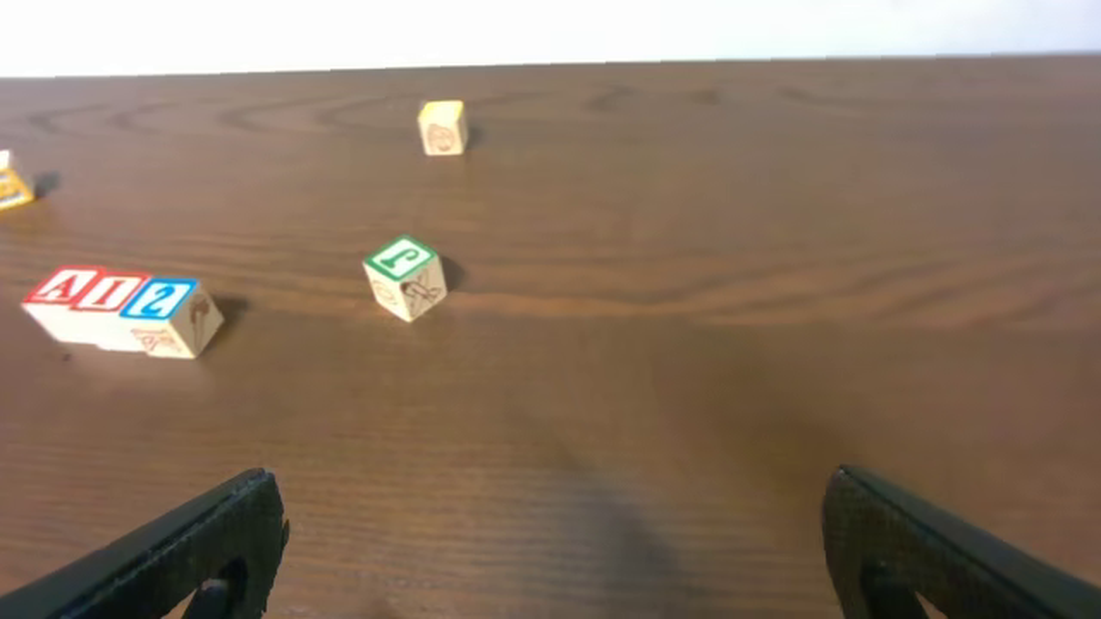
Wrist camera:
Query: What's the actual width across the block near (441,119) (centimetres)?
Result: 3.4 centimetres
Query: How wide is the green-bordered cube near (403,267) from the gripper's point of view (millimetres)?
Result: 41 millimetres
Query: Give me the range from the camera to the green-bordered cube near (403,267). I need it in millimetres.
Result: 291 millimetres
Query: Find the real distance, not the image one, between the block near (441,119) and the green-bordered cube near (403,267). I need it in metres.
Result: 0.168 metres
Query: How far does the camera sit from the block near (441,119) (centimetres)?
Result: 41.1 centimetres
